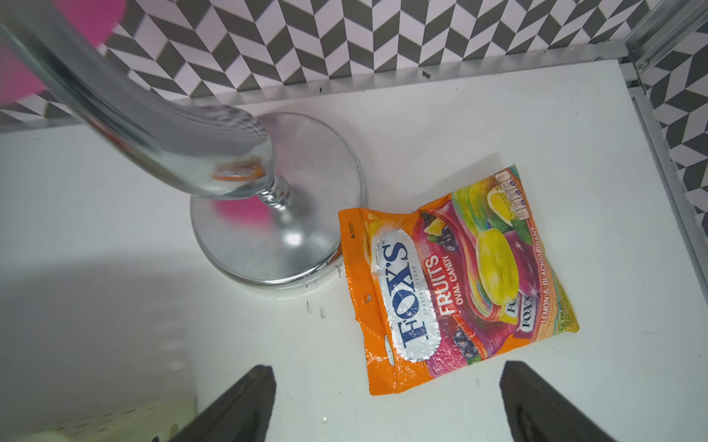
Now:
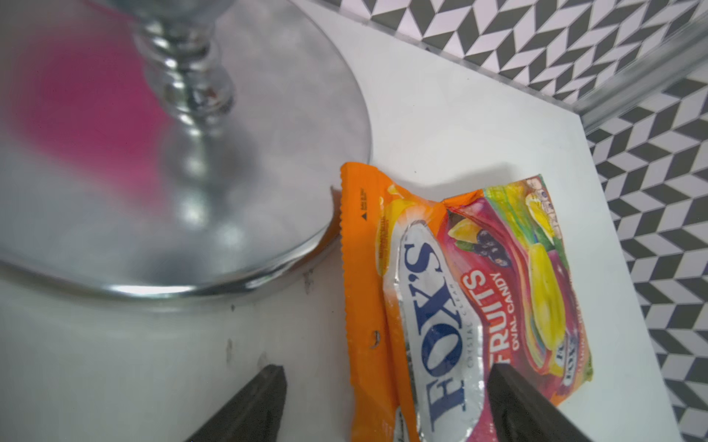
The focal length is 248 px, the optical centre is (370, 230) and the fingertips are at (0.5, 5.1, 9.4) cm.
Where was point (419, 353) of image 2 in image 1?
[391, 305]
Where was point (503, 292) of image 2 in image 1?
[448, 268]
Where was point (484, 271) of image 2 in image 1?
[439, 255]
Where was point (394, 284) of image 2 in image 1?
[375, 270]
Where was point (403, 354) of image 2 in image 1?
[383, 305]
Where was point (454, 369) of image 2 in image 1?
[416, 315]
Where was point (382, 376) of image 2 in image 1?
[373, 318]
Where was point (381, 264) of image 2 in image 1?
[369, 259]
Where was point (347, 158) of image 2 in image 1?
[343, 204]
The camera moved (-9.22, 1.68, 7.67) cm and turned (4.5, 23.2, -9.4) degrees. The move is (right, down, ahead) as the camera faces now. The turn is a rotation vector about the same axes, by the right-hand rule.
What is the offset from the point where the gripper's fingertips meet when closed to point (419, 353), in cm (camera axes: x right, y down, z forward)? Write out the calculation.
Same point in image 1: (391, 305)
Lens distortion: small
With the camera's turn undone = (391, 305) rotated by (-4.5, -23.2, 9.4) degrees = (271, 326)
Shift in x = 271 − 419 = -148 px
Pixels from centre = 271 − 370 = -99 px
Depth = (focal length × move right − pixels from centre × move ahead) / shift = (248 × (-9.22) − (-99) × 7.67) / (-148) = (-2286.56 − (-759.33)) / (-148) = -1527.23 / (-148) = 10.3 cm
Right of the camera ≈ 2.0 cm
Down from the camera ≈ 4.8 cm
Offset = (right, down, depth) − fingertips = (2.0, 4.8, 10.3) − (0.5, 5.1, 9.4) = (1.5, -0.3, 0.9) cm
Between the fingers? maybe
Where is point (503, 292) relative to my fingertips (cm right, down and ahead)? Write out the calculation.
Same point in image 1: (448, 268)
Lens distortion: small
With the camera's turn undone = (448, 268) rotated by (-4.5, -23.2, 9.4) degrees = (337, 290)
Shift in x = 337 − 503 = -166 px
Pixels from centre = 337 − 370 = -33 px
Depth = (focal length × move right − pixels from centre × move ahead) / shift = (248 × (-9.22) − (-33) × 7.67) / (-166) = (-2286.56 − (-253.11)) / (-166) = -2033.45 / (-166) = 12.2 cm
Right of the camera ≈ 6.5 cm
Down from the camera ≈ 2.9 cm
Offset = (right, down, depth) − fingertips = (6.5, 2.9, 12.2) − (0.5, 5.1, 9.4) = (6.0, -2.2, 2.8) cm
Between the fingers? no
